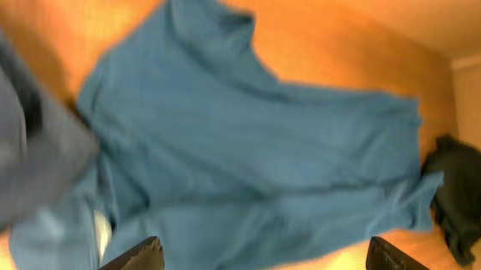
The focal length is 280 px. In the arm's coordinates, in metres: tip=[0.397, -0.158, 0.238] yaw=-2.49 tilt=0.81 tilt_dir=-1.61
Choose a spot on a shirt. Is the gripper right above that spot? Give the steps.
Shirt: at (249, 152)
Where the gripper would land: (139, 209)
Error right in the image ≈ 0.139 m
Error up in the image ≈ 0.075 m
Image right, in the arm's axes = (cos(yaw), sin(yaw)) = (cos(-2.49), sin(-2.49)) = (-0.795, -0.606)
Image up, in the arm's axes = (-sin(yaw), cos(yaw)) = (0.606, -0.795)
Move = error right · image right + error up · image up = 0.139 · (-0.795, -0.606) + 0.075 · (0.606, -0.795) = (-0.065, -0.144) m
Target = tip + move = (0.397, -0.158) + (-0.065, -0.144) = (0.332, -0.302) m
Length of the move = √((-0.065)² + (-0.144)²) = 0.158 m
Lined up (within 0.02 m)? 0.158 ≥ 0.02, so no
